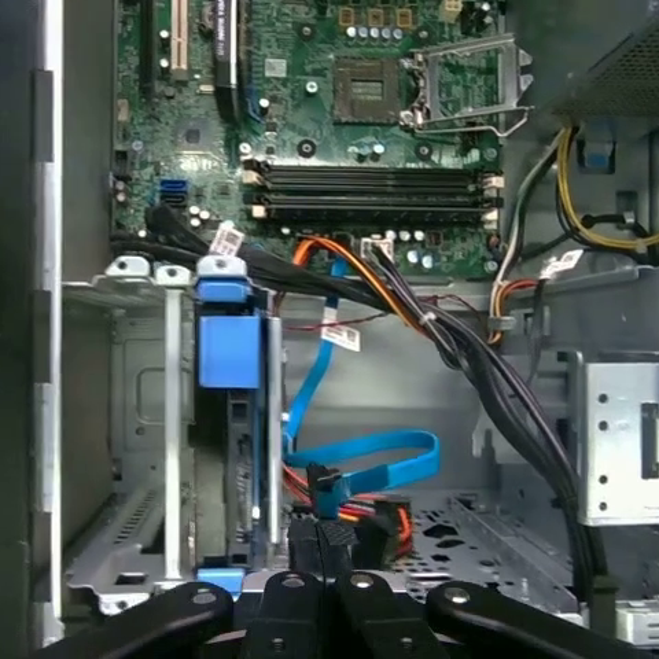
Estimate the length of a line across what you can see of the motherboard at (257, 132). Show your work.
Physical span ≈ 24.3 cm
Edge pixels: (116, 128), (500, 141)
Apparent span = √((500 - 116)² + (141 - 128)²) = 384 px
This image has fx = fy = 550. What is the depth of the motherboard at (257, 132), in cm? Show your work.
Depth = focal length · physical span / apparent span = 550 · 24.3 / 384 = 34.8 cm
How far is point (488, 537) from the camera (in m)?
0.289
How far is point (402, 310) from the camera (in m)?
0.290
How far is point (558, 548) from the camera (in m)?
0.280
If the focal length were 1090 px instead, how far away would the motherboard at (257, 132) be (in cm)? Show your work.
Depth = focal length · physical span / apparent span = 1090 · 24.3 / 384 = 69.0 cm
